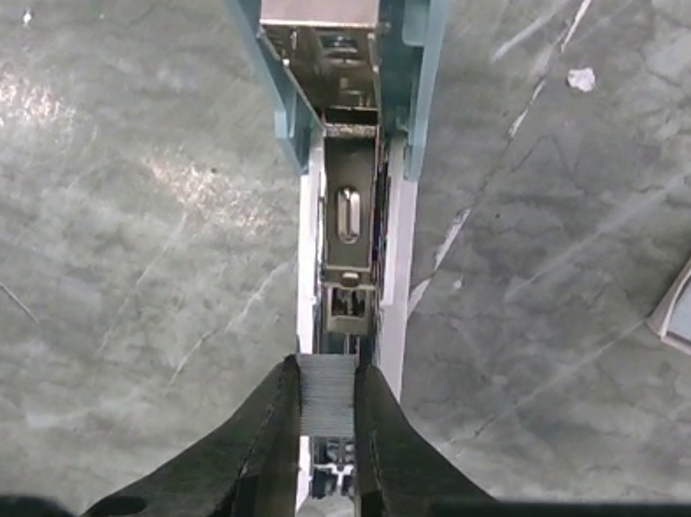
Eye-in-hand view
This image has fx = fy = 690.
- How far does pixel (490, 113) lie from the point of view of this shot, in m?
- Approx. 0.178 m
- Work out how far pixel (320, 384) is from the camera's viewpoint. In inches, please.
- Approx. 5.9 in
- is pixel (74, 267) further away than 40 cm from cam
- No
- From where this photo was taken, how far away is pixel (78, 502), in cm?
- Approx. 22.0 cm
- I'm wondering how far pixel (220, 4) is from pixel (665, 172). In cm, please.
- Approx. 12.2 cm
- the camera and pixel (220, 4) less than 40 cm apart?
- Yes
